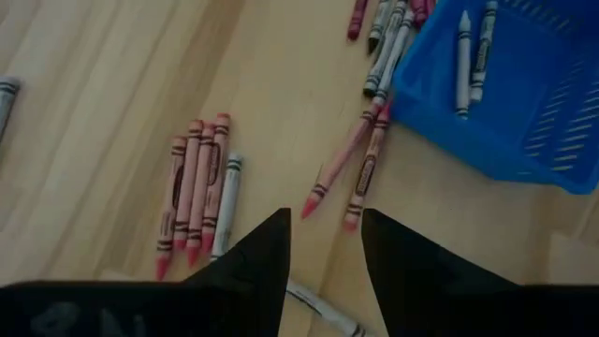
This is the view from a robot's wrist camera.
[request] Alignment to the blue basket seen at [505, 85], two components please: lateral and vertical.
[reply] 138 mm to the right, 39 mm up
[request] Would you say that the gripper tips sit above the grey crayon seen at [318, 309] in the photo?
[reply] yes
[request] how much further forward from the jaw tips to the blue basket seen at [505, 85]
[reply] 130 mm
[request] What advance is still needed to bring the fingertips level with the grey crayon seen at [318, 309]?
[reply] 50 mm
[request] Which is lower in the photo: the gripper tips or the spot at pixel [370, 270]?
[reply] the spot at pixel [370, 270]
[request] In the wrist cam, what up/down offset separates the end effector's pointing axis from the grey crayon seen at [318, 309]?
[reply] 88 mm down
